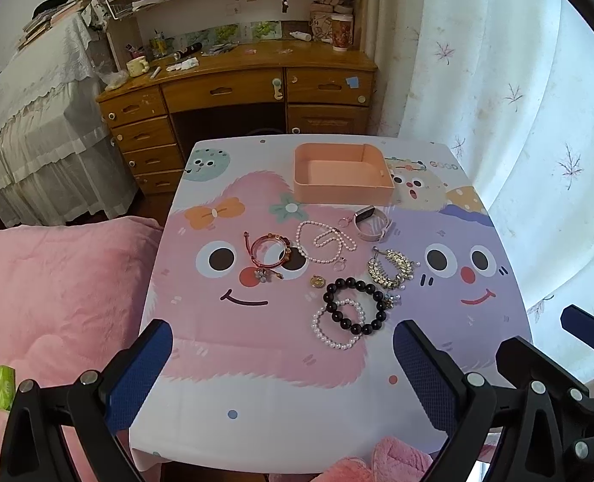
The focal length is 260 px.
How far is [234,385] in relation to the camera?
0.296m

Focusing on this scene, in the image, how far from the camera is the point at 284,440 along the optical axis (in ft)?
0.839

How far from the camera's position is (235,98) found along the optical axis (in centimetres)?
89.9

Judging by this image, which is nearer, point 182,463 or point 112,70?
point 182,463

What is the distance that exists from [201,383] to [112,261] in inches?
17.76

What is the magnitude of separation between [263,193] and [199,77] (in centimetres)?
69.1

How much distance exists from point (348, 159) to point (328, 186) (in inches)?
5.52

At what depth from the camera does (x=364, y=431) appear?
26.1 cm

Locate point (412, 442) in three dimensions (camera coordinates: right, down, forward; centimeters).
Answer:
(15.8, 26.2, 24.5)

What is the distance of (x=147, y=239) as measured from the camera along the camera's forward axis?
64.4 cm

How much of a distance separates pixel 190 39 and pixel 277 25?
47.7cm

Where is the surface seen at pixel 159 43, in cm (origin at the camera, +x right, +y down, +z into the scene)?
(-70.6, -106.6, 96.1)

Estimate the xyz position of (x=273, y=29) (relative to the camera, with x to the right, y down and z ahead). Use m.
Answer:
(-0.103, -1.110, 1.045)

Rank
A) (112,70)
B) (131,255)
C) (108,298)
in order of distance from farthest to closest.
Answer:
(112,70)
(131,255)
(108,298)

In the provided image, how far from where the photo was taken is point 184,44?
105.3 centimetres

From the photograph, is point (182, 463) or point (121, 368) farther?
point (182, 463)

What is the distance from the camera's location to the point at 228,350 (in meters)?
0.324

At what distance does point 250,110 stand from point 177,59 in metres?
0.478

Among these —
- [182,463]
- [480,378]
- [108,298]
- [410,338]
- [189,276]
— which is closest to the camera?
[480,378]

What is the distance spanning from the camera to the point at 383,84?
0.804 m

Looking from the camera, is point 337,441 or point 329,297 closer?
point 337,441

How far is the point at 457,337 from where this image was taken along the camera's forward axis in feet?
1.068

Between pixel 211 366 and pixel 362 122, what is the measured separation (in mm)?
1028
